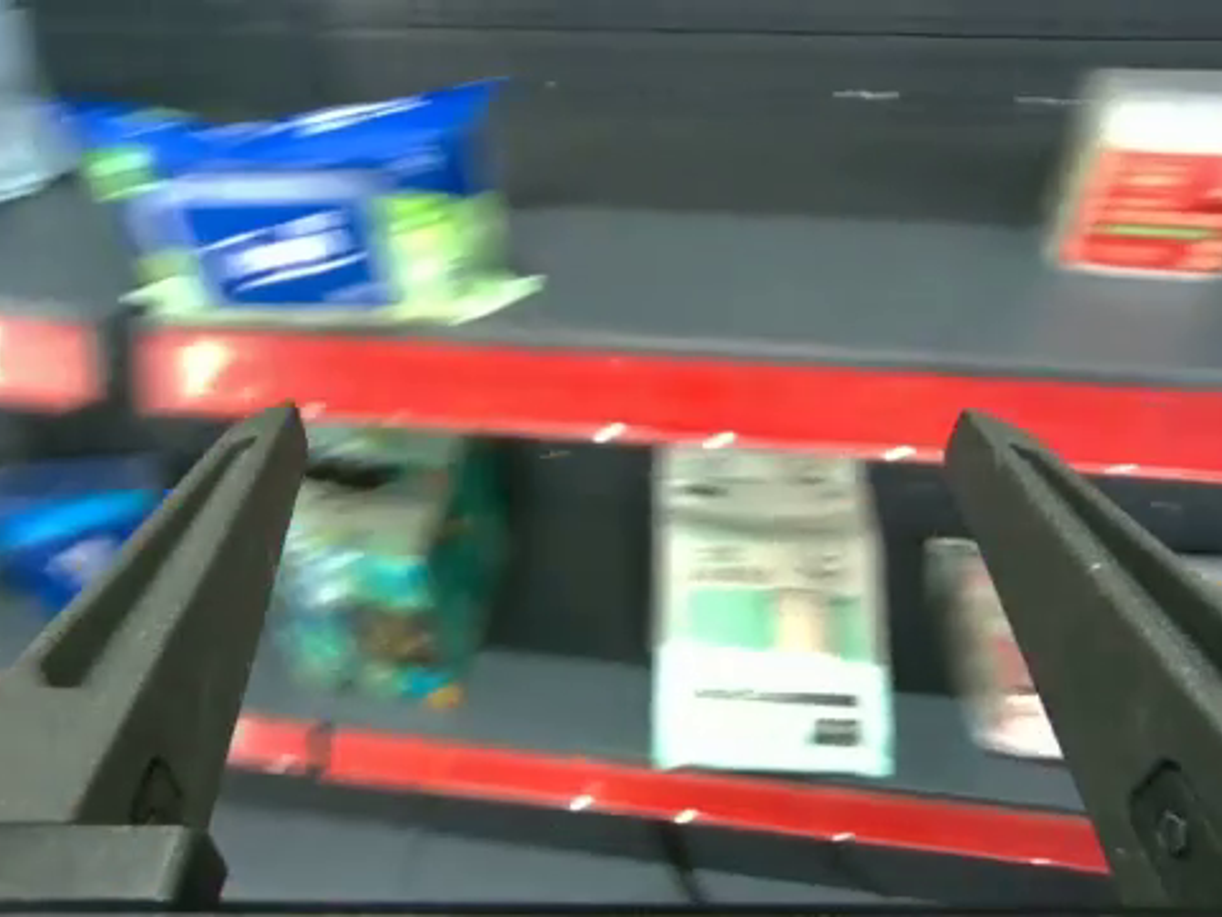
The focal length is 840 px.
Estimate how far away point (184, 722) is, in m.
0.088
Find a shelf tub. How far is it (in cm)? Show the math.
Pixel: (1174, 174)
Opposite edges: (1193, 70), (1193, 278)
Span in the image = 278 - 70 = 208 px
True span: about 9.6 cm
Depth = focal length * true span / span in the image = 840 * 9.6 / 208 = 38.8 cm
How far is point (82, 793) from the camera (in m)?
0.069
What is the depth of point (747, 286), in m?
0.420
